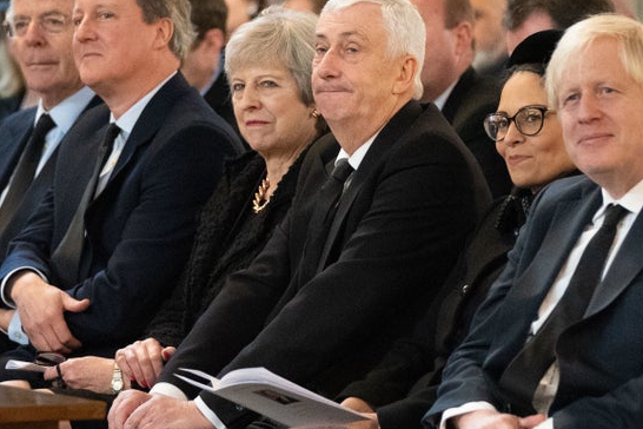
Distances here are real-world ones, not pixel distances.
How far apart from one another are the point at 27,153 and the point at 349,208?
9.06ft

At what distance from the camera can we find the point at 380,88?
657cm

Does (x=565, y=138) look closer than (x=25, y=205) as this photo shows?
Yes

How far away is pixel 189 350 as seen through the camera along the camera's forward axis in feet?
22.1

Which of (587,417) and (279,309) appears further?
(279,309)

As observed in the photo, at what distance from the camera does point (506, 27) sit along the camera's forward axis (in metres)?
8.05

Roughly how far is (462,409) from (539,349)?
22 cm

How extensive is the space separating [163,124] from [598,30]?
8.90 feet

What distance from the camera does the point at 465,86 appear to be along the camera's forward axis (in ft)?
27.2

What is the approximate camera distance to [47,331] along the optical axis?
752cm

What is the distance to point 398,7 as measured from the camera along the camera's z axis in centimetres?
665

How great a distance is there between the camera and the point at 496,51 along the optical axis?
10970 millimetres

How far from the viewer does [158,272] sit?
7.47 m

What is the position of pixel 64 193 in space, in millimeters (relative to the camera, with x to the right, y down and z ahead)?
(-799, -64, 8200)

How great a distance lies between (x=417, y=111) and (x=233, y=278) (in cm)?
72

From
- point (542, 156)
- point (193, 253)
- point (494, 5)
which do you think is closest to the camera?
point (542, 156)

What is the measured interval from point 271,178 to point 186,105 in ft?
2.07

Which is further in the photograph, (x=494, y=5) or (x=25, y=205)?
(x=494, y=5)

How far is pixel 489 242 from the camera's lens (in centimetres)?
614

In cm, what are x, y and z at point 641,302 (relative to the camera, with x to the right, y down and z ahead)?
(60, 17, 498)

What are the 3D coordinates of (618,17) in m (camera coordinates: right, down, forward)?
(0.61, -0.40, 5.38)

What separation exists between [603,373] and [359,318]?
4.03 ft

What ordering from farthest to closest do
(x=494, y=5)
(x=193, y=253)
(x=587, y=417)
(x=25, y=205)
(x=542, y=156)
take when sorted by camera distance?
(x=494, y=5) → (x=25, y=205) → (x=193, y=253) → (x=542, y=156) → (x=587, y=417)
